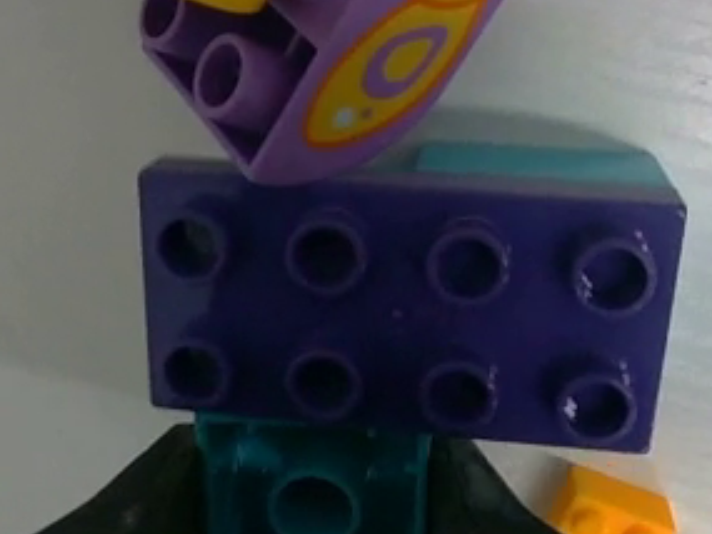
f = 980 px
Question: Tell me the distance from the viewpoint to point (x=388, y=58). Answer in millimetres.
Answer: Roughly 111 millimetres.

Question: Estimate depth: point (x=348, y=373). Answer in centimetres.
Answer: Point (x=348, y=373) sits about 11.7 centimetres away.

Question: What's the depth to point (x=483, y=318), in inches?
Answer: Close to 4.5 inches.

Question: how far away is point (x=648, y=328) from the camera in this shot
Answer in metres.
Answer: Its depth is about 0.113 metres.

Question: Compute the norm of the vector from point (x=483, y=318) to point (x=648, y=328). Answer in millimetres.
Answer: It comes to 19 millimetres.

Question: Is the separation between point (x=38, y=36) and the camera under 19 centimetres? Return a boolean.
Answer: True

